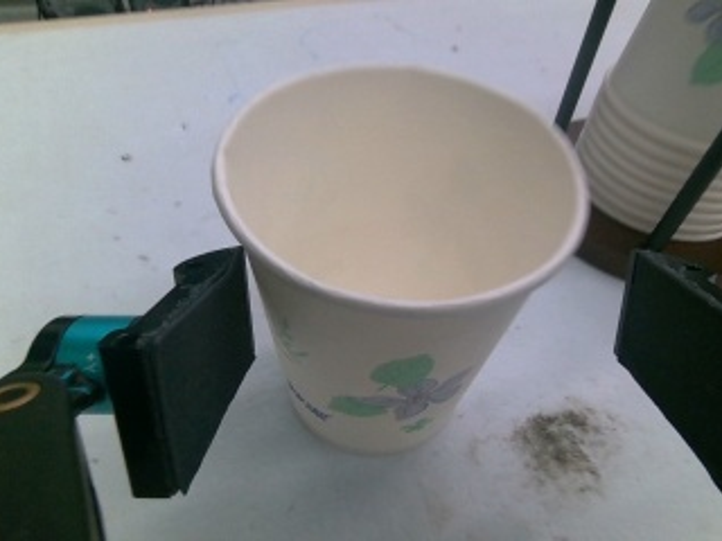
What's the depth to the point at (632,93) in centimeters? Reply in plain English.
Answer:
The depth of the point at (632,93) is 16.3 cm.
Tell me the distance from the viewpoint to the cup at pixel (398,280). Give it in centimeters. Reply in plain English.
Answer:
The camera is separated from the cup at pixel (398,280) by 12.9 cm.
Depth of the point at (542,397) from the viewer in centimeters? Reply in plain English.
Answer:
The point at (542,397) lies at roughly 14.6 cm from the camera.
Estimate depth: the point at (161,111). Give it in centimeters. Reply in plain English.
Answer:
The point at (161,111) appears at a camera distance of 25.1 cm.
